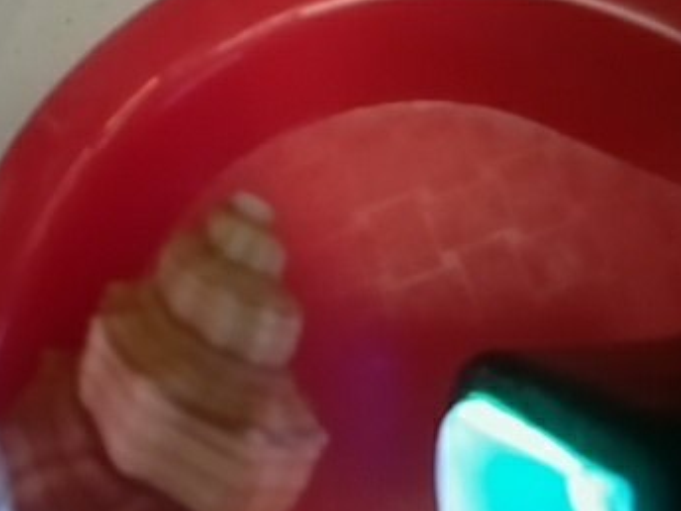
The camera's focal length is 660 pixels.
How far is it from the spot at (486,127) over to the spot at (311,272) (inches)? 1.1
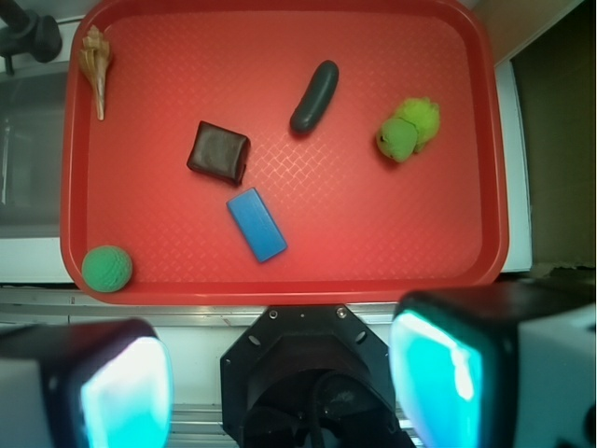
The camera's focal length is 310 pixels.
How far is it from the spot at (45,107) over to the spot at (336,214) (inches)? 12.2
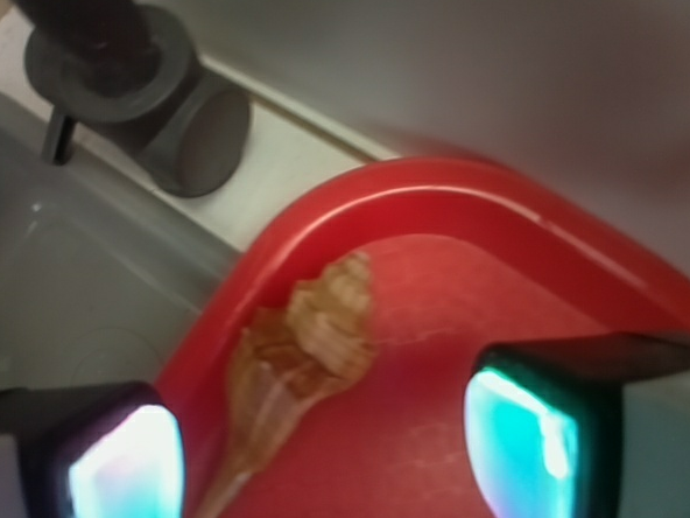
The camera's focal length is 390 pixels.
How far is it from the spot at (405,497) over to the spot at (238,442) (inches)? 1.9
